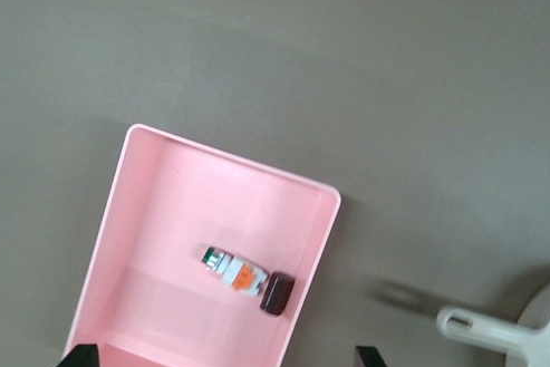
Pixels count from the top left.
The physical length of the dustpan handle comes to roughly 0.107 m.
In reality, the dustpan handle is 0.035 m wide.
